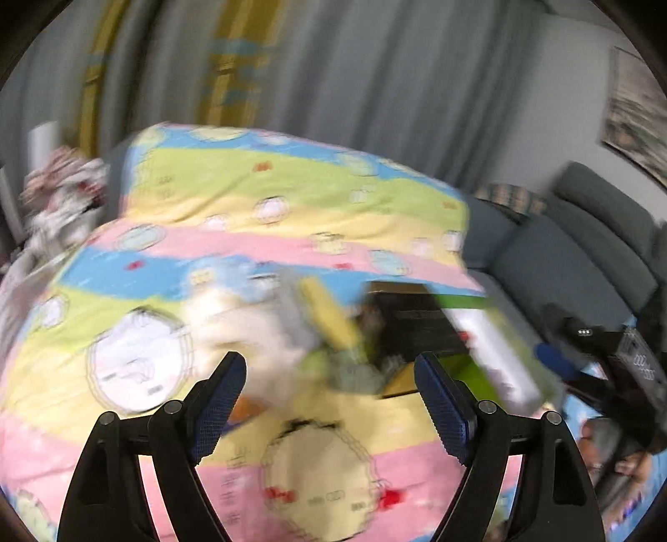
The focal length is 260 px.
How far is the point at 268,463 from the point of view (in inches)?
8.46

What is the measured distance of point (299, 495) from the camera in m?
0.193

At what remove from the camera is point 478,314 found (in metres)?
0.508

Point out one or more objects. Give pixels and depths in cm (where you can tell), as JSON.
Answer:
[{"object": "colourful cartoon blanket", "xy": [292, 199], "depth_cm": 58.2}, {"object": "black tin", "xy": [417, 324], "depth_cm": 31.5}, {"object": "yellow block", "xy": [329, 317], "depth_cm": 26.6}, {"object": "grey sofa", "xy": [584, 250]}]

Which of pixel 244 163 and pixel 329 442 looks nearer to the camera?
pixel 329 442

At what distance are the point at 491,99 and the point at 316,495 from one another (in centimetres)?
161.7

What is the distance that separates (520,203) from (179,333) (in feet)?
4.164

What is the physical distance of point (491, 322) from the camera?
476 millimetres

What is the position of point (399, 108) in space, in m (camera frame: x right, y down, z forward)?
(0.298, -0.762, 0.888)

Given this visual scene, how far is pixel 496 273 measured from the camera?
820 mm

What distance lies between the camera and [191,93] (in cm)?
66.3

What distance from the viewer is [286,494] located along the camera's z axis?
7.53 inches

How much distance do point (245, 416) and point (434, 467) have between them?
0.237 m

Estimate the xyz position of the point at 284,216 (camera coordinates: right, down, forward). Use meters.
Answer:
(-0.111, -0.163, 0.590)

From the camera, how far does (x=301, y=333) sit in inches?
10.31

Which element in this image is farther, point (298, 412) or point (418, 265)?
point (418, 265)

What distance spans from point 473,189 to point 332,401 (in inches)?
56.27

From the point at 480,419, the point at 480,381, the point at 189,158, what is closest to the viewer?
the point at 480,419
